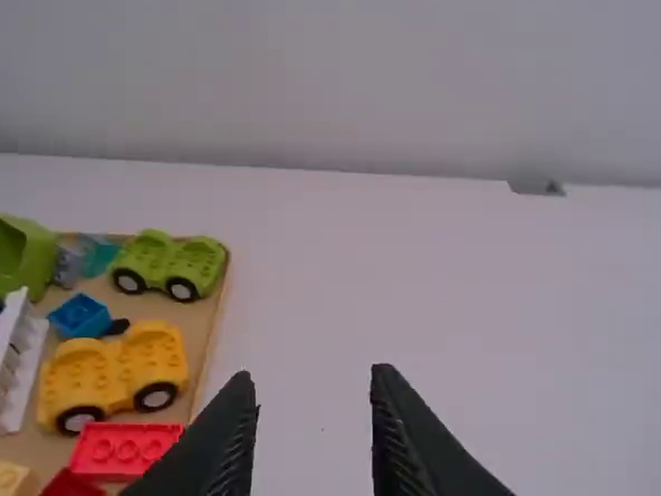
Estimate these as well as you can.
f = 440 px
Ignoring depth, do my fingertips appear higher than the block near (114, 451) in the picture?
yes
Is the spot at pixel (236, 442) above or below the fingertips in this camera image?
below
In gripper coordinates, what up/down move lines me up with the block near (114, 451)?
down 169 millimetres
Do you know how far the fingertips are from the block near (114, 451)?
about 238 millimetres
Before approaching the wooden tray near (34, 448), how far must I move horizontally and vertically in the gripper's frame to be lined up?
left 181 millimetres; down 176 millimetres
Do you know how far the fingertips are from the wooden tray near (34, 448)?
about 279 millimetres
